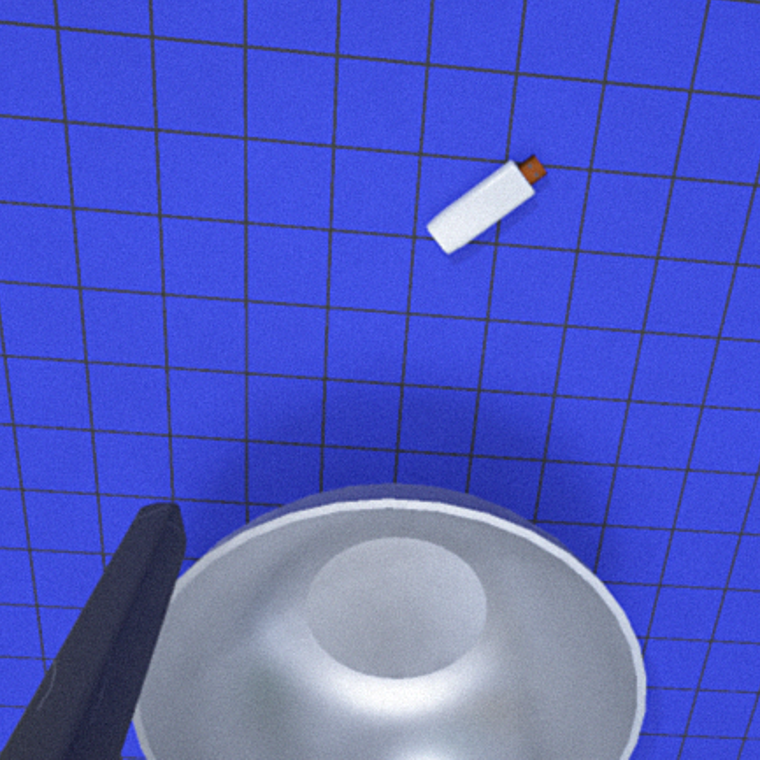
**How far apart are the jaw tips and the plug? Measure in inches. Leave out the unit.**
7.0

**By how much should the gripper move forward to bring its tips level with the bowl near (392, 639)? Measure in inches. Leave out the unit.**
5.9

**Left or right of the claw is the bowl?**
left

